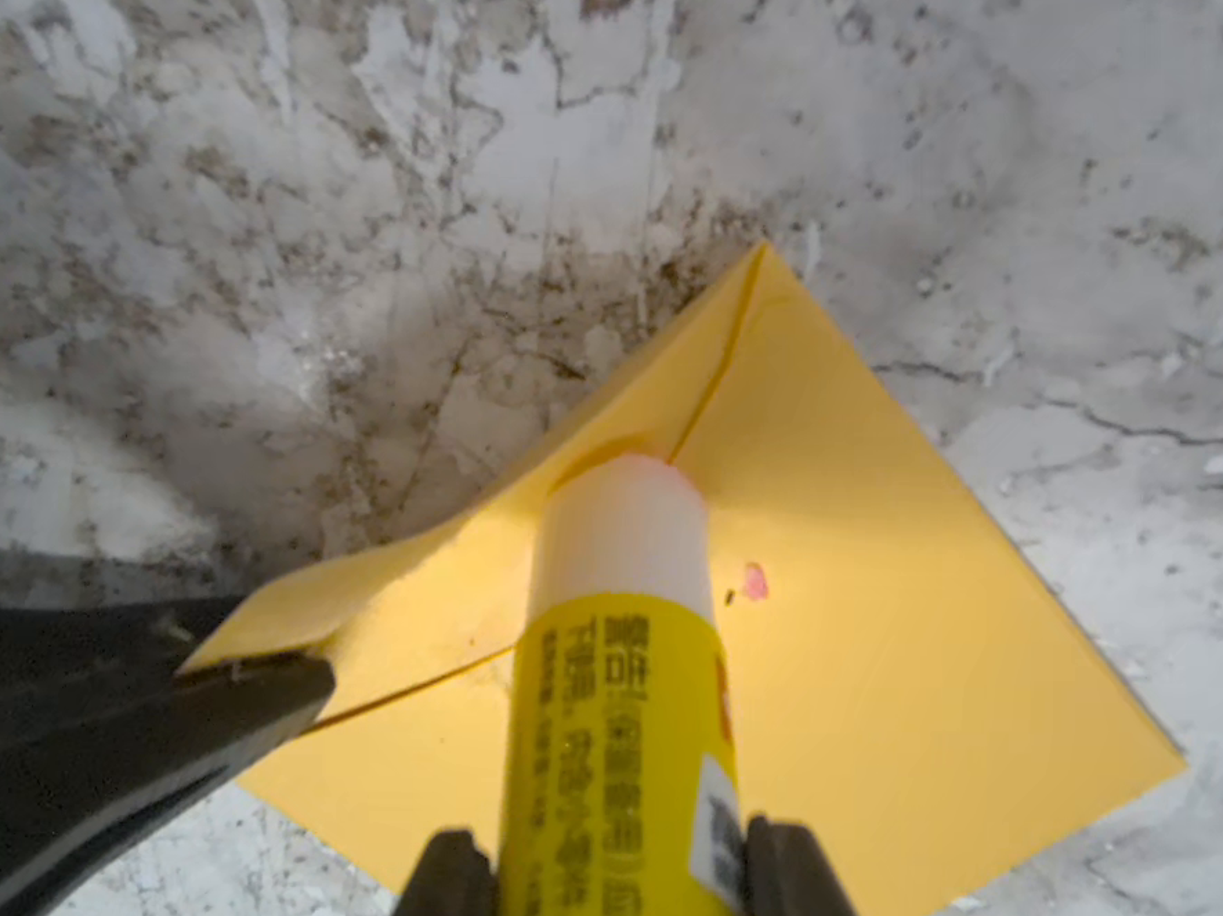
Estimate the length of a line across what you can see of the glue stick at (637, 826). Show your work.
True span ~ 1.8 cm
Edge pixels: (502, 826), (740, 826)
Span in the image = 740 - 502 = 238 px
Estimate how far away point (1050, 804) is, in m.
0.140
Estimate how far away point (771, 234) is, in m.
0.113
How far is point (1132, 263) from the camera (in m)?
0.115
